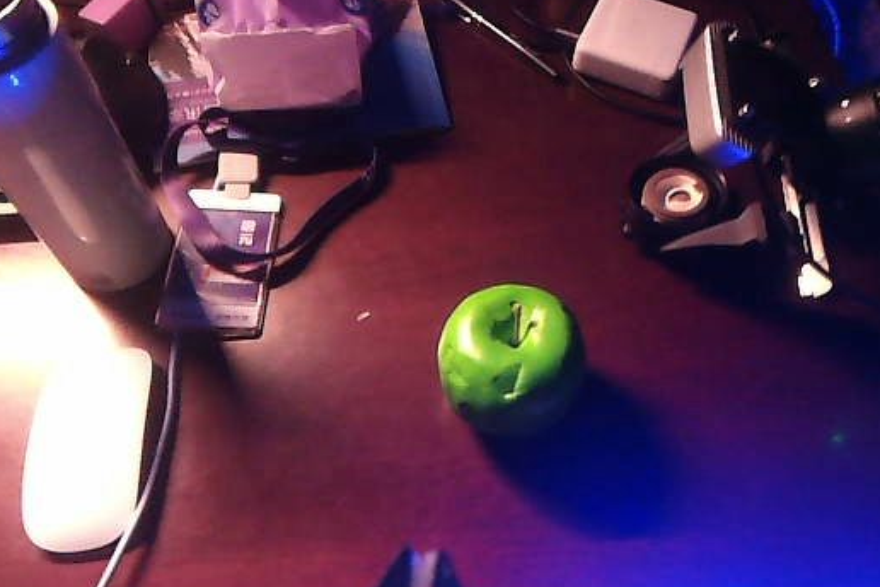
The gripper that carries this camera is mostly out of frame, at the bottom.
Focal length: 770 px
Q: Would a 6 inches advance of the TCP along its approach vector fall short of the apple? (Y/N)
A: Y
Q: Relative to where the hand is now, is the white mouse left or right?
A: Confirmed: left.
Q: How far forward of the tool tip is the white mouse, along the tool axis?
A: 9.6 inches ahead.
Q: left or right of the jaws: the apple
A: The answer is right.
